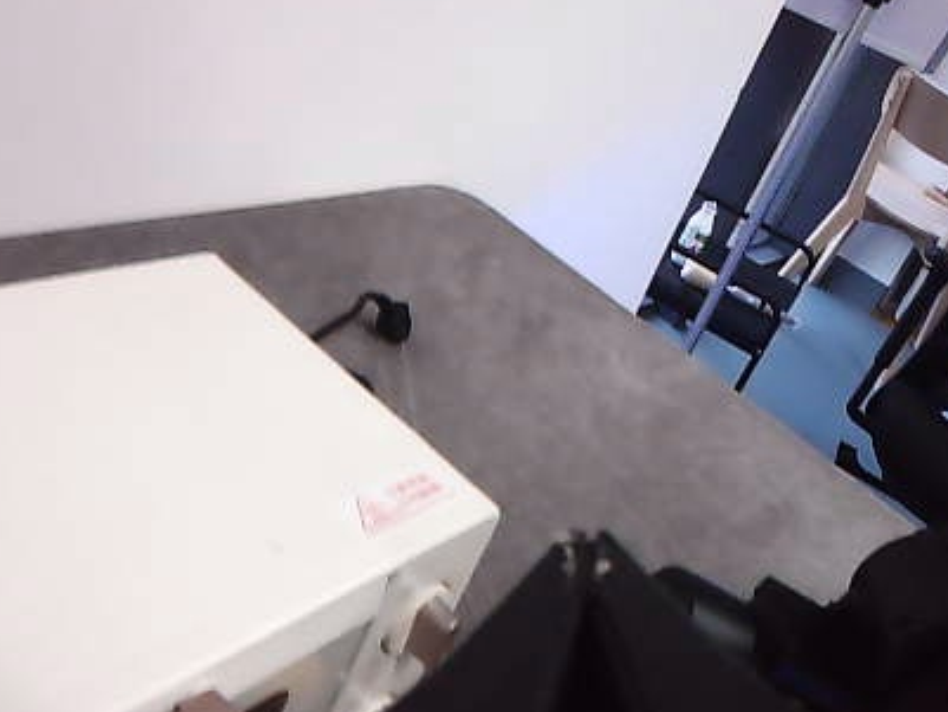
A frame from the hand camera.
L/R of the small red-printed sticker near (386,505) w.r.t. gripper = left
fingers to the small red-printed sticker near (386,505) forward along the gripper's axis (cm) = 27.2
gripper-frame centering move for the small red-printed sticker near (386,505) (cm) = left by 8.0, down by 13.5
